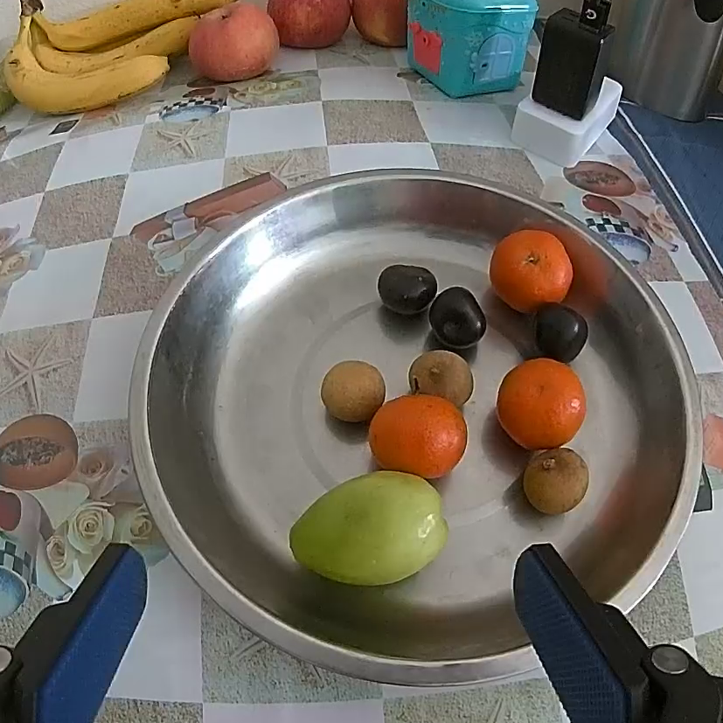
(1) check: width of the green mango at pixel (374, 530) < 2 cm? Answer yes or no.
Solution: No
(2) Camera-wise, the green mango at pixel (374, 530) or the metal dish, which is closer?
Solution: The green mango
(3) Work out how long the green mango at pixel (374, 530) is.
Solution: 5.3 cm
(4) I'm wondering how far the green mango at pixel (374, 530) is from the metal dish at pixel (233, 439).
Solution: 8.1 cm
